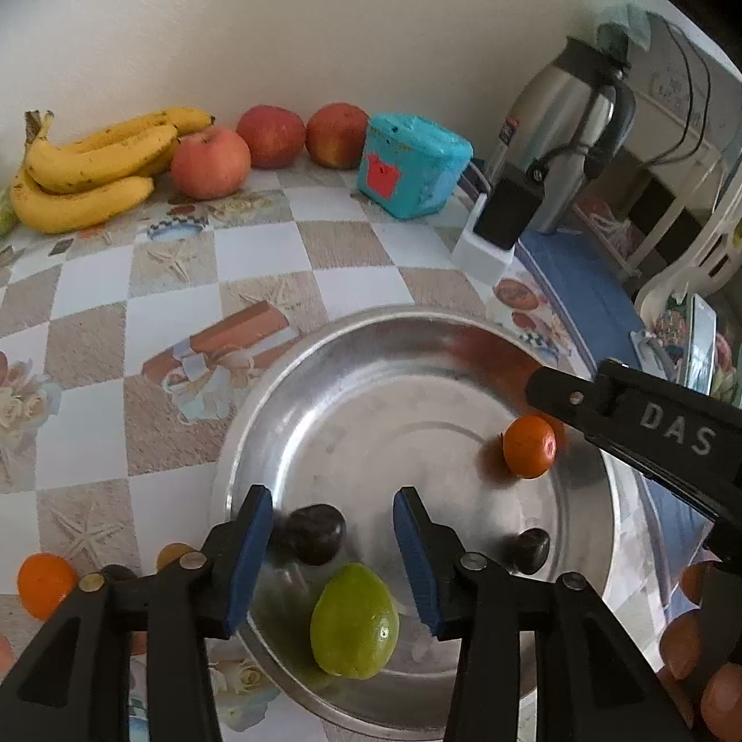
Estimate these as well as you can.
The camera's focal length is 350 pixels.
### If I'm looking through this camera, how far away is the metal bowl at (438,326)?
The metal bowl at (438,326) sits 19.9cm from the camera.

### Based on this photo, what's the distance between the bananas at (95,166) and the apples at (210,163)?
Taking depth into account, the bananas at (95,166) and the apples at (210,163) are 10.7cm apart.

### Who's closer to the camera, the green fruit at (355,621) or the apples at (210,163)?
The nearer to the camera, of the green fruit at (355,621) and the apples at (210,163), is the green fruit.

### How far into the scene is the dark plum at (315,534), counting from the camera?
The camera is separated from the dark plum at (315,534) by 14.7cm.

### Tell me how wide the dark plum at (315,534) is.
From the image, the width of the dark plum at (315,534) is estimated at 2.7cm.

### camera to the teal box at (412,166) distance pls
From the viewpoint of this photo, the teal box at (412,166) is 23.6cm away.

